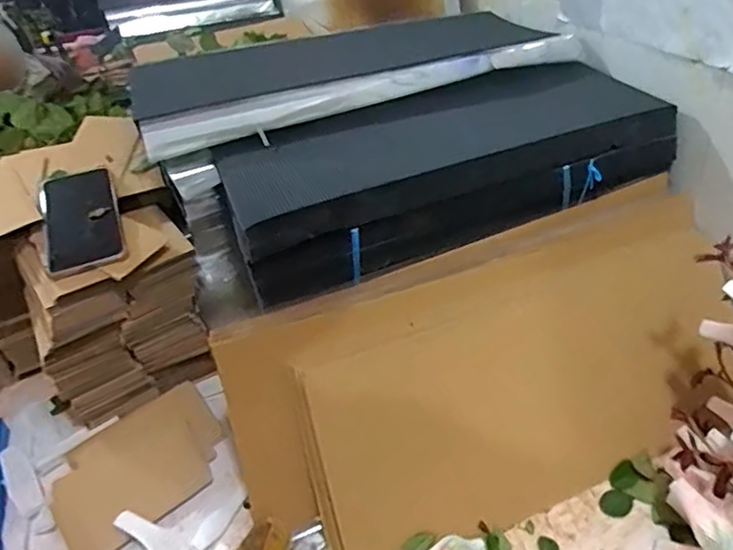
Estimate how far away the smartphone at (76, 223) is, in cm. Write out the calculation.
Opposite edges: (66, 174), (85, 270)
Actual size parallel to the image plane ≈ 11.7 cm
Apparent size = √((85 - 66)² + (270 - 174)²) = 98 px
Focal length ≈ 570 px
Depth = focal length · actual size / apparent size = 570 · 11.7 / 98 = 68.1 cm
